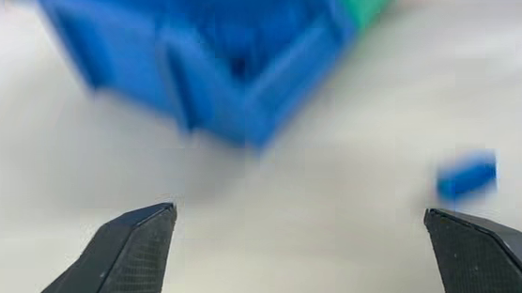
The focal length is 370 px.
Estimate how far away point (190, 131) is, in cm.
23.2
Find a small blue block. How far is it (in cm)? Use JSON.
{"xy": [474, 174], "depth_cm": 18.6}
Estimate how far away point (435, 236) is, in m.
0.10
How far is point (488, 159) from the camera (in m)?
0.20
